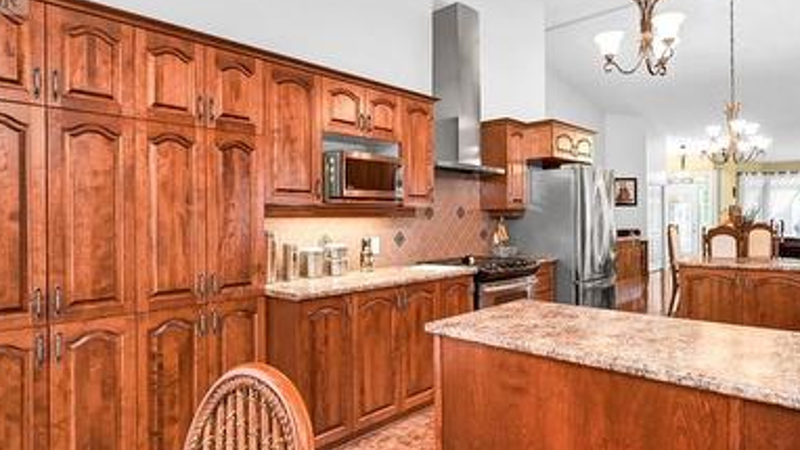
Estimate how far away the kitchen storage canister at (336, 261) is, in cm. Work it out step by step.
Opposite edges: (336, 242), (336, 276)
Real span ~ 22.6 cm
Span in pixels = 276 - 242 = 34 px
Focal length ~ 510 px
Distance = focal length * real span / span in pixels = 510 * 22.6 / 34 = 339.0 cm
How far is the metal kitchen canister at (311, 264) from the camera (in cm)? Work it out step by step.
Opposite edges: (312, 246), (312, 278)
Real span ~ 20.4 cm
Span in pixels = 278 - 246 = 32 px
Distance = focal length * real span / span in pixels = 510 * 20.4 / 32 = 325.1 cm
